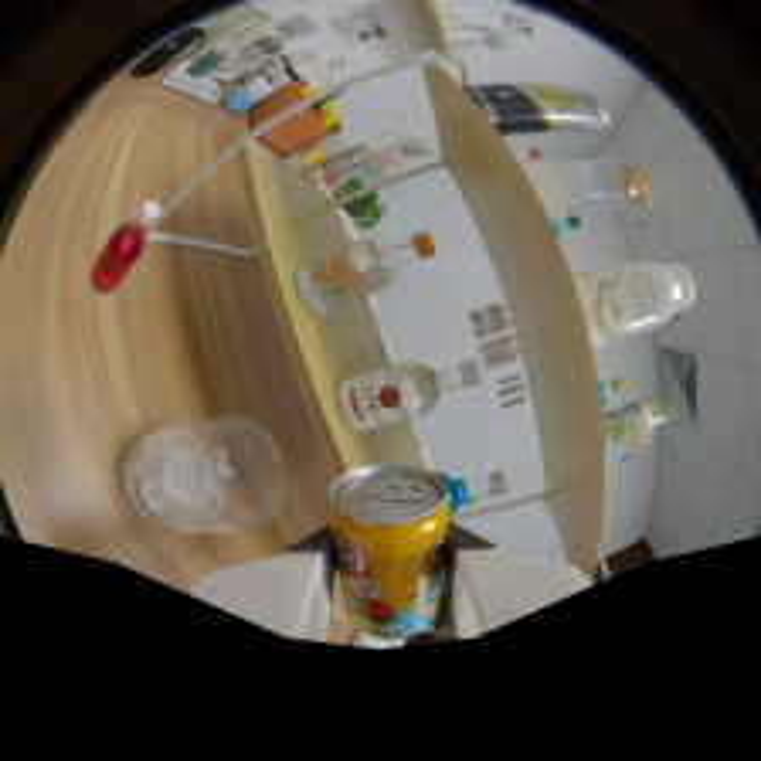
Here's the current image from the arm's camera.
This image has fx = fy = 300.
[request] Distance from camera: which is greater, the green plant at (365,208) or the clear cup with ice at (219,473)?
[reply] The green plant
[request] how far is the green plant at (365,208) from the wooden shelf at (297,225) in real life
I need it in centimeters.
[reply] Approximately 119.5 centimetres
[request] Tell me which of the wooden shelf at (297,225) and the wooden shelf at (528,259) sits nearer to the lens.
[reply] The wooden shelf at (528,259)
